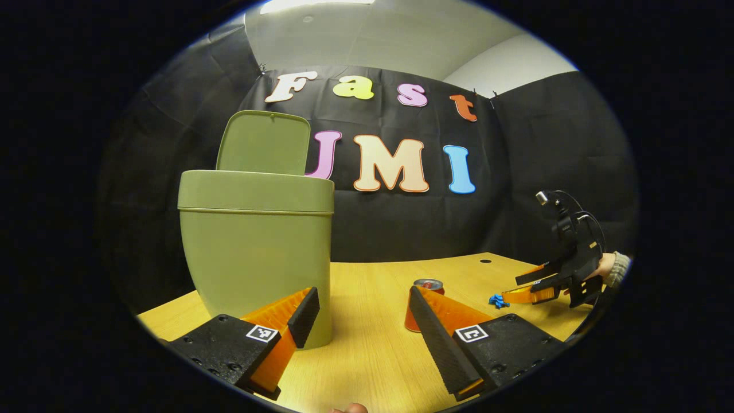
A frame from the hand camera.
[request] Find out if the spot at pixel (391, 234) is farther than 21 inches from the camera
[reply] Yes.
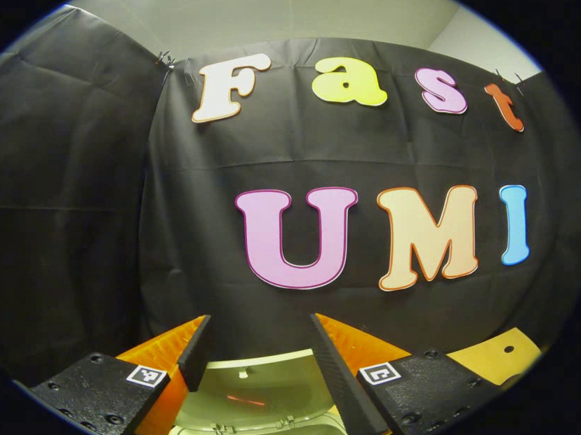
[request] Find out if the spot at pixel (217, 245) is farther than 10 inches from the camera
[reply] Yes.
